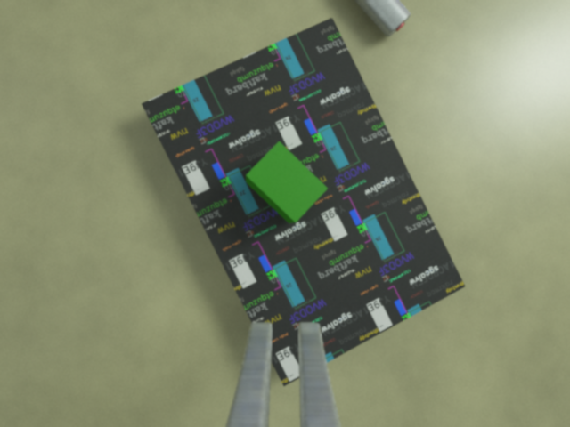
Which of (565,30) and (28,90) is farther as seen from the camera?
(565,30)

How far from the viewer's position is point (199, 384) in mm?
244

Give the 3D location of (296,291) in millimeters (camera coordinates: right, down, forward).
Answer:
(6, 44, 233)

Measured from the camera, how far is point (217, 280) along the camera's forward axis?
9.72 inches

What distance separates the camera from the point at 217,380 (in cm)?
24.5

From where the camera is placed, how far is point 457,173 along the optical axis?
26.4 centimetres

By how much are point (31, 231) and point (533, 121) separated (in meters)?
0.318

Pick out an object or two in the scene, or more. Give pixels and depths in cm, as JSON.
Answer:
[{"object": "block", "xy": [285, 183], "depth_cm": 20.3}, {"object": "book", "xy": [346, 236], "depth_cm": 23.7}]

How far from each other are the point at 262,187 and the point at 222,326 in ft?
0.312

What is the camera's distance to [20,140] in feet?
0.782

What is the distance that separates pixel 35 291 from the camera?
0.236 m

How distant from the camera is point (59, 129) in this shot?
0.241 m

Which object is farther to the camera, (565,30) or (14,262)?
(565,30)

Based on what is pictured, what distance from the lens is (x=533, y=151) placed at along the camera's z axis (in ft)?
0.885

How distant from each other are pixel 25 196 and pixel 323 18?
0.208m

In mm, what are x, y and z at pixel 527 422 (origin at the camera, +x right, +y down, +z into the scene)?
(155, 134, 263)

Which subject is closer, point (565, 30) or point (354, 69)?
point (354, 69)

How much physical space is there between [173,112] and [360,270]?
0.138 meters
